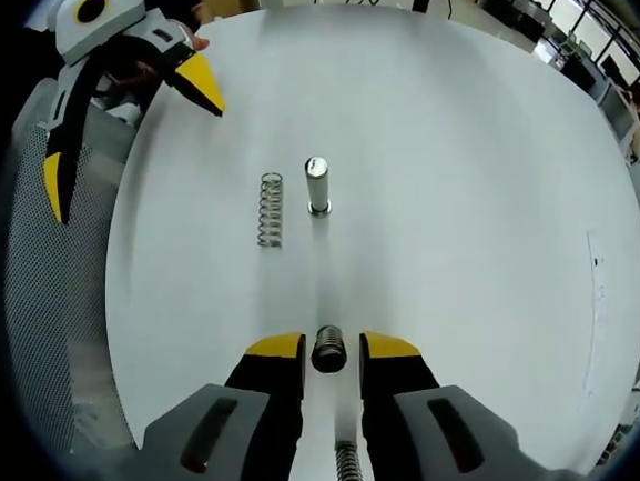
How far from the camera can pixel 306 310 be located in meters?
0.151

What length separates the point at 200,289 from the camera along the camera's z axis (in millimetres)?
156

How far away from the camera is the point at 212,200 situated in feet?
0.565

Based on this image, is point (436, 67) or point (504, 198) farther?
point (436, 67)

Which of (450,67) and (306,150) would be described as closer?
(306,150)

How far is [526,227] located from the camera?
159mm

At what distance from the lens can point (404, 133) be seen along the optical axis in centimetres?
18.2

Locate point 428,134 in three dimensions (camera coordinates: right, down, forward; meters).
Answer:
(0.098, -0.095, 0.182)

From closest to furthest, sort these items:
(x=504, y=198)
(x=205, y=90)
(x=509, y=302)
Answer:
(x=205, y=90) → (x=509, y=302) → (x=504, y=198)

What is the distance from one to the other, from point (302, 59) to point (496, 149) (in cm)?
23.6

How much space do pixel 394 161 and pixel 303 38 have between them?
0.225 metres

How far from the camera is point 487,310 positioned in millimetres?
145

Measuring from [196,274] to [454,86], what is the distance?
0.328 metres

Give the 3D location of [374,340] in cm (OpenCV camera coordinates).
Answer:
(2.4, 4.5, 9.7)

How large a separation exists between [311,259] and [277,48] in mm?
266

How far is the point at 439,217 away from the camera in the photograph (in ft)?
0.537

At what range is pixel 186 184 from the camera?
0.177 meters

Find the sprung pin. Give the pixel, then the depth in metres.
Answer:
(328, 351), 0.102 metres
